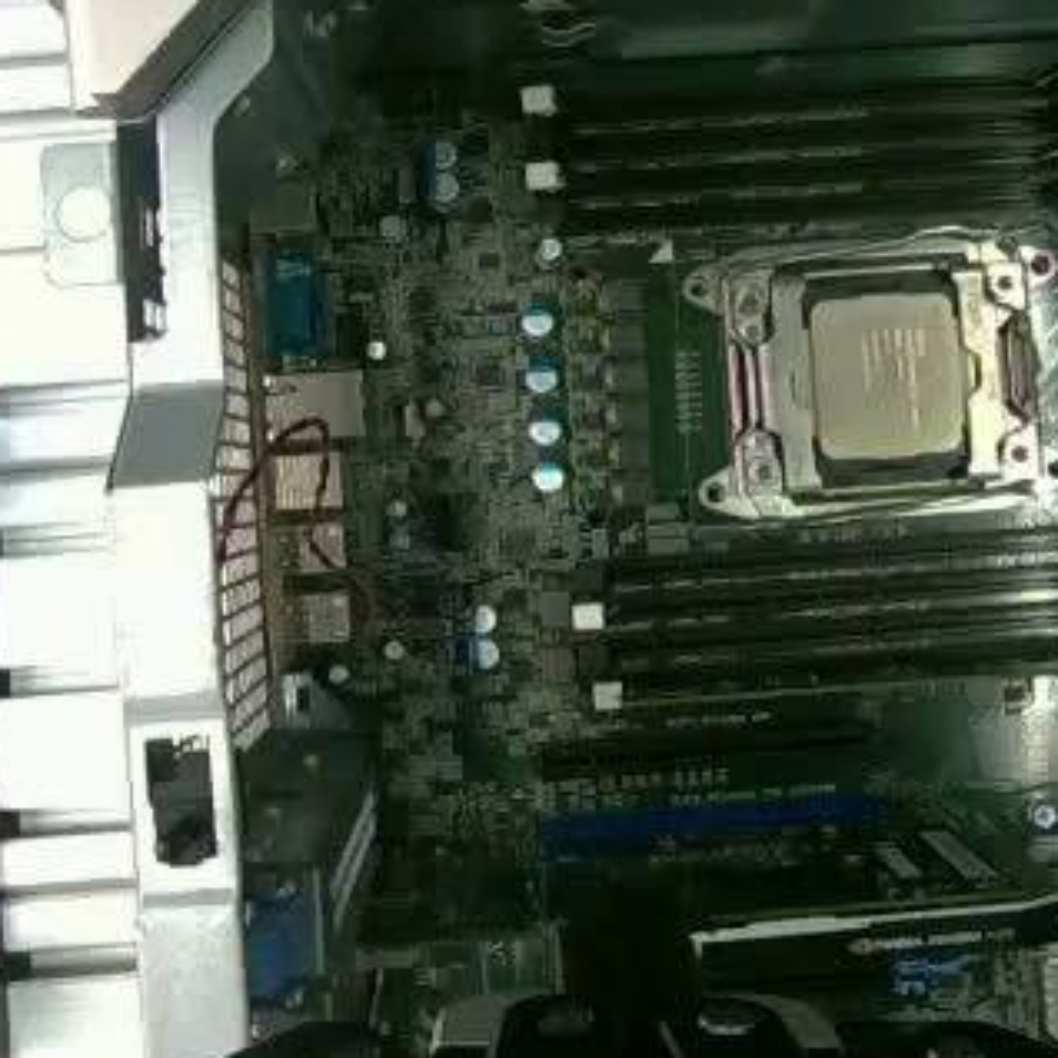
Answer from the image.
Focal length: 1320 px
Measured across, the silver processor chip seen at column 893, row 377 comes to 1.6 in.
